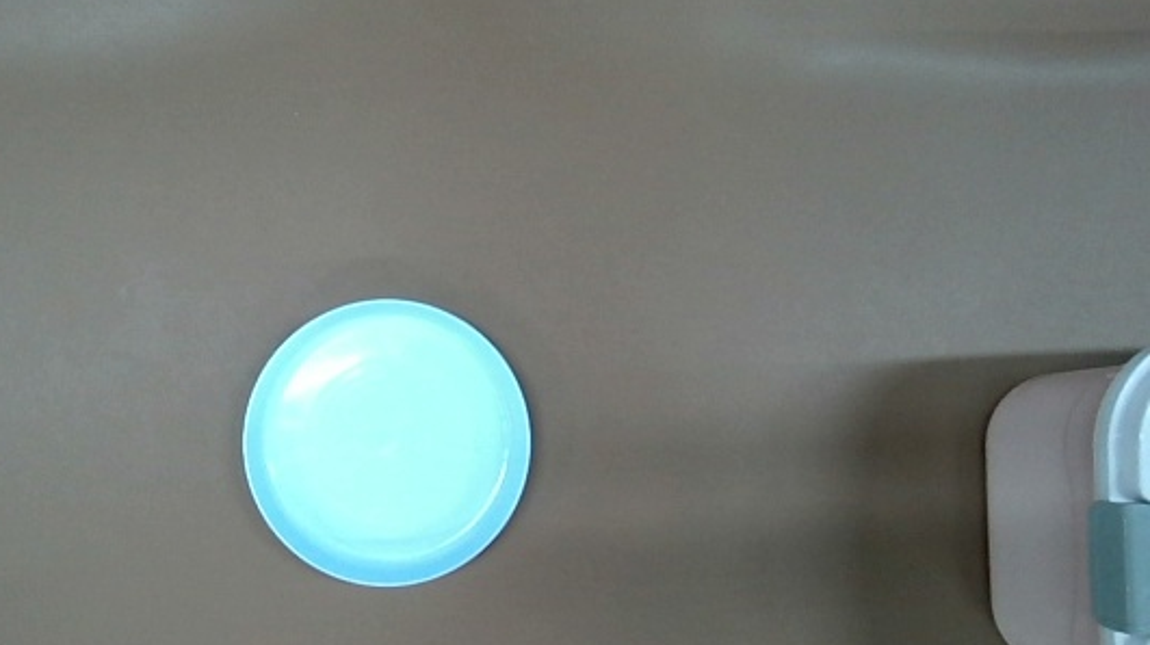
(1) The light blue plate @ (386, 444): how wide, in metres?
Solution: 0.19 metres
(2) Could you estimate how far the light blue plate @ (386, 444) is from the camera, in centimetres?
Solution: 56 centimetres
